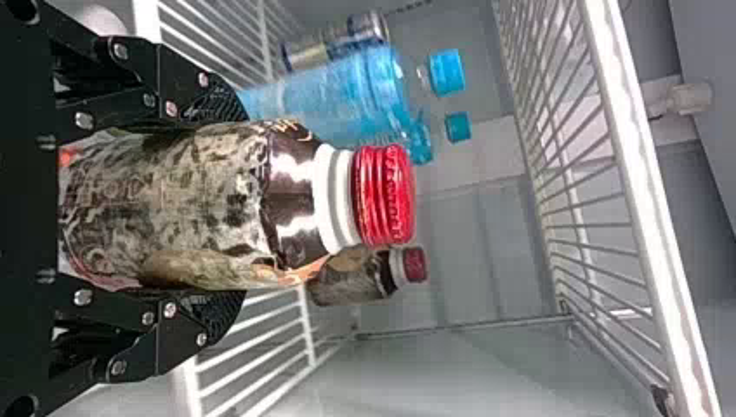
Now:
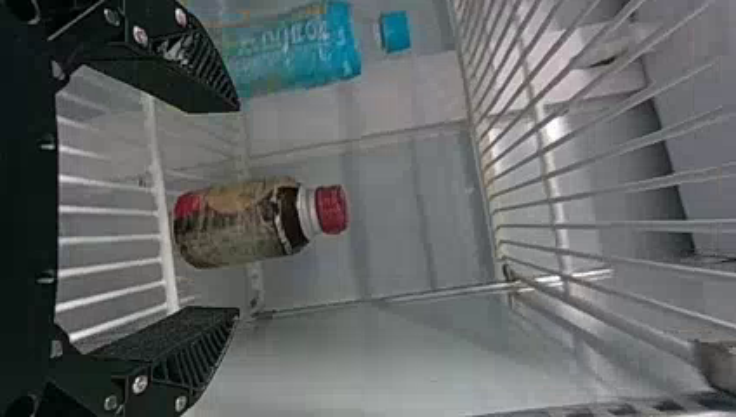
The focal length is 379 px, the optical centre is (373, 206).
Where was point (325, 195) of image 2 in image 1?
[410, 255]
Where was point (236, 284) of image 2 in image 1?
[342, 313]
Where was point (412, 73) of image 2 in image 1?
[475, 139]
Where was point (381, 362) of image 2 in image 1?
[454, 382]
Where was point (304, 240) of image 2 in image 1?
[395, 288]
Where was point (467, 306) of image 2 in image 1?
[526, 338]
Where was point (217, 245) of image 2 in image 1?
[336, 293]
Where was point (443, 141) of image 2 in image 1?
[505, 192]
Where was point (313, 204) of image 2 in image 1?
[401, 261]
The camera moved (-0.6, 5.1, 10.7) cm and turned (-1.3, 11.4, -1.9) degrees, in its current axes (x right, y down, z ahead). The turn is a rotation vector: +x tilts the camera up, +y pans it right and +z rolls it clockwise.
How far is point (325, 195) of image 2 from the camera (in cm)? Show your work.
In image 1: (410, 255)
Lens distortion: small
Corrected for the turn = (410, 255) rotated by (1.3, -11.4, 1.9) degrees = (333, 246)
Parallax in y = 246 - 195 = 51 px
Pixels from centre = 246 - 206 = 40 px
Depth = (focal length * move down - pixels from centre * move ahead) / parallax = (379 * 5.1 - 40 * 10.7) / 51 = (1932.9 - 428) / 51 = 1504.9 / 51 = 29.5 cm
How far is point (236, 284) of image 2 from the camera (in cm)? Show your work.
In image 1: (342, 313)
Lens distortion: small
Corrected for the turn = (342, 313) rotated by (1.3, -11.4, 1.9) degrees = (261, 305)
Parallax in x = 261 - 236 = 25 px
Pixels from centre = 261 - 373 = -112 px
Depth = (focal length * move right - pixels from centre * move ahead) / parallax = (379 * (-0.6) - (-112) * 10.7) / 25 = (-227.4 - (-1198.4)) / 25 = 971 / 25 = 38.8 cm
